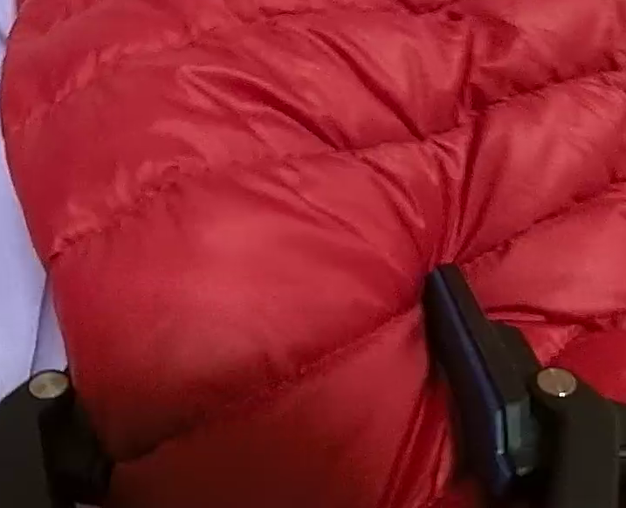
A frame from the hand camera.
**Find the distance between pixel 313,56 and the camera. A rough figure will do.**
116 millimetres.

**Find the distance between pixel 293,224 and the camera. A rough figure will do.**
101 millimetres.

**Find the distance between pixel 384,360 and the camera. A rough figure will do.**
97 millimetres.

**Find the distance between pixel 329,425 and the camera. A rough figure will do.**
90 millimetres.

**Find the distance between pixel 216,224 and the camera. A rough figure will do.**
97 millimetres.

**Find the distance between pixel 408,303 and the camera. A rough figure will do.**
107 millimetres.

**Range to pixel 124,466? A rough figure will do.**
86 millimetres.

